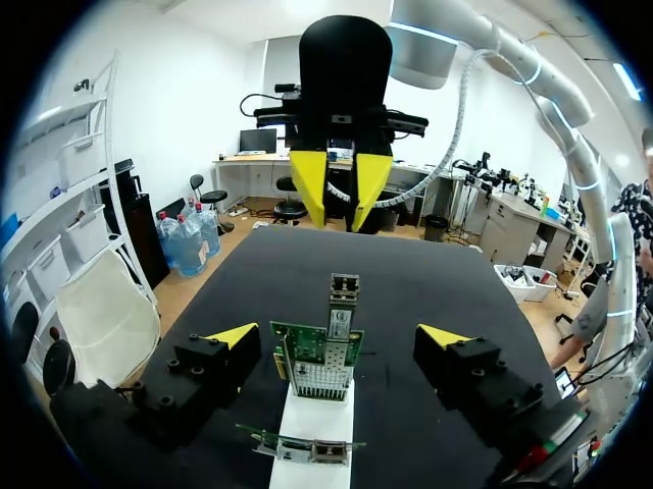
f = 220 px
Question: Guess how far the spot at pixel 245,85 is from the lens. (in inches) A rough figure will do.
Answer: 90 in.

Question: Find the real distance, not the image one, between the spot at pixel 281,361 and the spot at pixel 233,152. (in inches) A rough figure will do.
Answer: 128 in.

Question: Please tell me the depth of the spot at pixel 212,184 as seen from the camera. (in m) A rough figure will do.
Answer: 2.37 m.

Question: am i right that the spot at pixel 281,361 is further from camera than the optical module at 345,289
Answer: Yes.

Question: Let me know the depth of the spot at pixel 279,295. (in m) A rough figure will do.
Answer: 0.37 m.

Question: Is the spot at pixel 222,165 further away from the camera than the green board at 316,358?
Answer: Yes.

